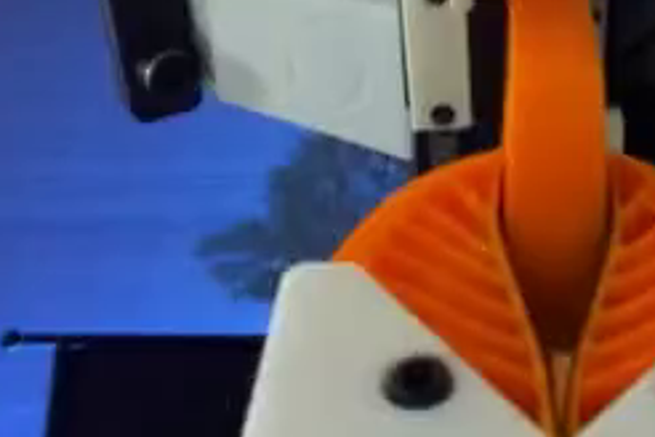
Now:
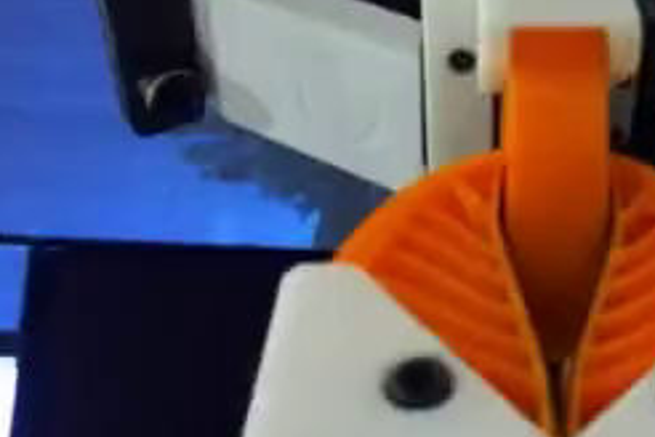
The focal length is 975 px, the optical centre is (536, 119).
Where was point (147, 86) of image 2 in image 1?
[145, 67]
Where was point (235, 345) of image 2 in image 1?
hidden
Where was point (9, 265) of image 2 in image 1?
[38, 375]
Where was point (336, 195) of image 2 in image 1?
hidden
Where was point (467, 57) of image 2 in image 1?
out of view
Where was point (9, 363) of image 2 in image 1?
out of view
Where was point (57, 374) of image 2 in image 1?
out of view
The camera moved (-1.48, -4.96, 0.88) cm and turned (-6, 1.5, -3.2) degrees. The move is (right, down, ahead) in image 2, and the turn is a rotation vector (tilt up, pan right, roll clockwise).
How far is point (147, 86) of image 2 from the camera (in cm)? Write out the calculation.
Same point in image 1: (145, 67)
Lens distortion: small
Corrected for the turn = (145, 67) rotated by (6, -1.5, 3.2) degrees = (116, -61)
Disparity in y = -61 - 86 = -147 px
Pixels from centre = -61 - 119 = -180 px
Depth = (focal length * move down - pixels from centre * move ahead) / disparity = (975 * (-4.96) - (-180) * 0.88) / (-147) = (-4836 - (-158.4)) / (-147) = -4677.6 / (-147) = 31.8 cm
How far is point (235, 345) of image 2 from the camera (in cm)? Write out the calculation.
Same point in image 1: hidden, so can't triangulate
Depth by eye ~ 151.5 cm
